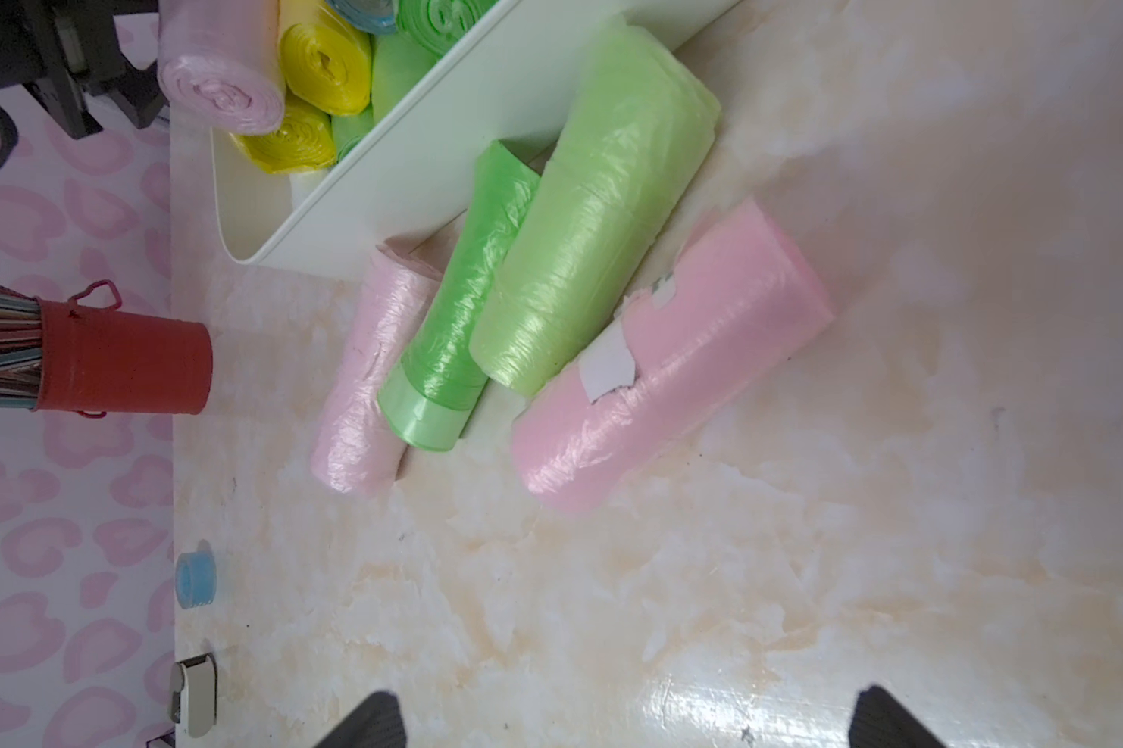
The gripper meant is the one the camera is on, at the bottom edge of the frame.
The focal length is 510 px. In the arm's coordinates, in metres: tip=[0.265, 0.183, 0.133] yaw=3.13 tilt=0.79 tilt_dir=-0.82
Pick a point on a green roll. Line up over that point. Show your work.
Green roll: at (590, 235)
Going straight down, the gripper lands at: (802, 594)
Offset right in the picture ≈ -0.066 m
Offset up in the picture ≈ 0.129 m
Picture right, in the arm's axes = (cos(yaw), sin(yaw)) = (cos(3.13), sin(3.13)) = (-1.000, 0.012)
Picture up, in the arm's axes = (-sin(yaw), cos(yaw)) = (-0.012, -1.000)
Move = offset right · picture right + offset up · picture up = -0.066 · (-1.000, 0.012) + 0.129 · (-0.012, -1.000) = (0.064, -0.130) m
Target = tip + move = (0.265, 0.183) + (0.064, -0.130) = (0.329, 0.053) m
Distance to move = √(0.064² + (-0.130)²) = 0.145 m
Already lined up (within 0.02 m)? 0.145 ≥ 0.02, so no
